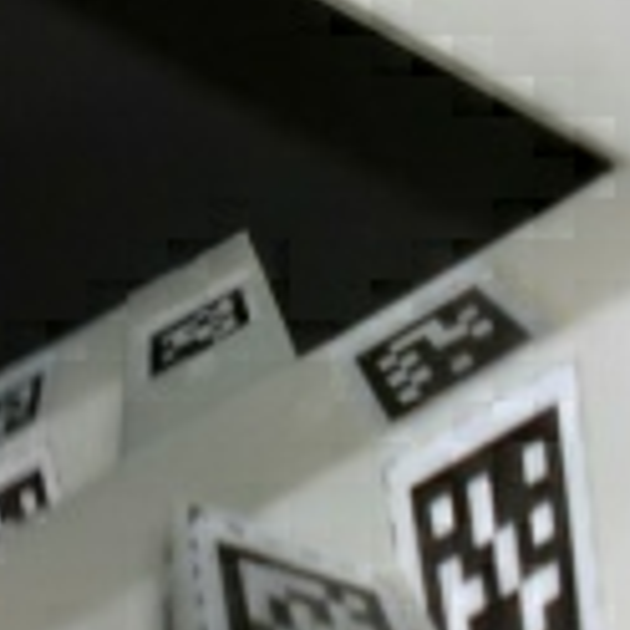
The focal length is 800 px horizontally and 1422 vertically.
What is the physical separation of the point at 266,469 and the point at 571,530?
0.040 meters

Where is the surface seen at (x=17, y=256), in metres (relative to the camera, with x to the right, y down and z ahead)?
(-0.070, -0.008, 0.184)

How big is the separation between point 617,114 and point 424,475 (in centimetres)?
9.8

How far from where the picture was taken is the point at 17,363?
18.6 centimetres

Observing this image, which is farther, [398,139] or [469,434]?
[398,139]

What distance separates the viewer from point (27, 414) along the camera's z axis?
16.5cm

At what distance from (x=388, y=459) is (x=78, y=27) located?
0.369 ft

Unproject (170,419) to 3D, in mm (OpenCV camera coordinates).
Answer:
(-24, 10, 132)

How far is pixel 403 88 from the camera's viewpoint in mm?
199

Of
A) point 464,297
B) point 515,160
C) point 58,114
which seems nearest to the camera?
point 464,297

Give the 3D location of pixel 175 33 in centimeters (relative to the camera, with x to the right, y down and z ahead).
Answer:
(-3.2, -3.7, 18.6)

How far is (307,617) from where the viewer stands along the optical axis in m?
0.083

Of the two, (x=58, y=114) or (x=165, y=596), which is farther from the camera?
(x=58, y=114)

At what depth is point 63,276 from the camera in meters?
0.187

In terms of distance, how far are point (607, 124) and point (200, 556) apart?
12.5cm

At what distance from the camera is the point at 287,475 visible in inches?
4.02

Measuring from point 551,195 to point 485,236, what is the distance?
0.059 feet

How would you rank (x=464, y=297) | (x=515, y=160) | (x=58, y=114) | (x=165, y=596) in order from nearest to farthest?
(x=165, y=596) < (x=464, y=297) < (x=58, y=114) < (x=515, y=160)

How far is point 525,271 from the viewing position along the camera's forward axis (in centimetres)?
12.0

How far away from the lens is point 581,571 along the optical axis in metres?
0.108

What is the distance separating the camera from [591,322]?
10.6 cm

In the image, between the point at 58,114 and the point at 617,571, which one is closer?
the point at 617,571

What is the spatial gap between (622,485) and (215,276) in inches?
3.75
